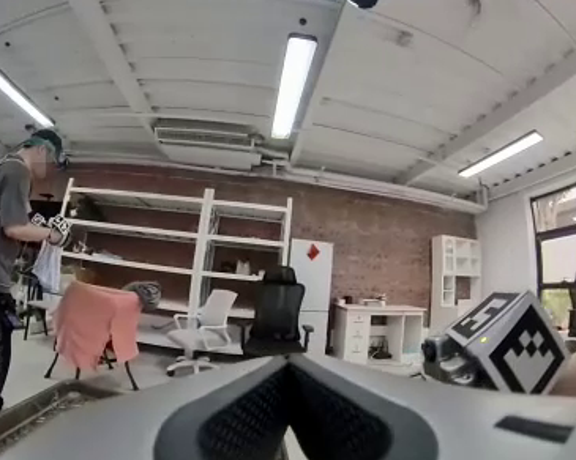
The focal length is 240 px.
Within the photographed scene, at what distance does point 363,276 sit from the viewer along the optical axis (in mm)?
3407

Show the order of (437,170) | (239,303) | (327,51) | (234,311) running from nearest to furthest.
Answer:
(327,51) → (234,311) → (239,303) → (437,170)

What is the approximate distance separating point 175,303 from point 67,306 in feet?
5.369

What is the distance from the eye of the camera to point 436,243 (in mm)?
3630

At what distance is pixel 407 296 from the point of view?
3467 mm

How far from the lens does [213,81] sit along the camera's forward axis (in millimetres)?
2068

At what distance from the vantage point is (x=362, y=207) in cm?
362.8

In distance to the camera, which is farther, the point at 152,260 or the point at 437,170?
the point at 437,170

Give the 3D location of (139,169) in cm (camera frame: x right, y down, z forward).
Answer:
(-222.5, -94.0, 316.0)

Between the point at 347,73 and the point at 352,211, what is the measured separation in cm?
208.0

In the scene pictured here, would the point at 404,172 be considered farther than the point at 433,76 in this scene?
Yes

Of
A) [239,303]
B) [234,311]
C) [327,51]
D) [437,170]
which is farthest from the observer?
[437,170]

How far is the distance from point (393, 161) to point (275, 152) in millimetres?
1730

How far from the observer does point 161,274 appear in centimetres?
282.3

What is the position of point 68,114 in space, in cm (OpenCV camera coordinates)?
(-290.1, -159.8, 228.1)

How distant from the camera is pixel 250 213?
297.9cm

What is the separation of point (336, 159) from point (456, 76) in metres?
1.980

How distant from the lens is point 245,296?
9.430 feet

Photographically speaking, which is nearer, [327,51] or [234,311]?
[327,51]

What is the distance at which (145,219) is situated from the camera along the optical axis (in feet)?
9.799

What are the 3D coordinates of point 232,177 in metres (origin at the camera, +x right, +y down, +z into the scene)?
(-0.804, -0.783, 3.383)

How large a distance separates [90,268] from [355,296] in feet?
12.048

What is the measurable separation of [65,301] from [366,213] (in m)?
3.700
